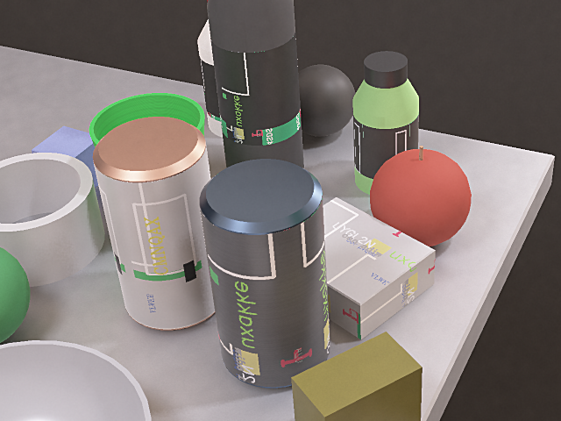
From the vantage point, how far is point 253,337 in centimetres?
53.5

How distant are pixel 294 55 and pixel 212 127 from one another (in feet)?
0.443

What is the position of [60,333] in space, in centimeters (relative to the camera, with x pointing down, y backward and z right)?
(7.8, -61.2, -14.0)

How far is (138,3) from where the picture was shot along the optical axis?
1.225m

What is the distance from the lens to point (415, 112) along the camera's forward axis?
0.676 m

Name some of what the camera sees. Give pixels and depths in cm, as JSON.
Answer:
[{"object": "can", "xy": [157, 219], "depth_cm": 55.1}, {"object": "bottle", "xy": [383, 115], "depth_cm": 66.5}]

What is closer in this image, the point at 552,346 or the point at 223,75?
the point at 223,75

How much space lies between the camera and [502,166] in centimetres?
72.7

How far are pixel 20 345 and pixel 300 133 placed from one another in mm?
273

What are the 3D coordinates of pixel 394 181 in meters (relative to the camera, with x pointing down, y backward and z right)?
(-0.019, -0.625, 0.074)

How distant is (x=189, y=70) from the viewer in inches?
49.18

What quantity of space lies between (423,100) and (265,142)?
1.494ft

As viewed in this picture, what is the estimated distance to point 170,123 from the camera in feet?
1.883

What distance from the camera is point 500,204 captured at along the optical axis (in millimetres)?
689

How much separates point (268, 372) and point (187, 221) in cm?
9.9

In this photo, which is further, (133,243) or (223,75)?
(223,75)

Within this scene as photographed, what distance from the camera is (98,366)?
1.755 ft
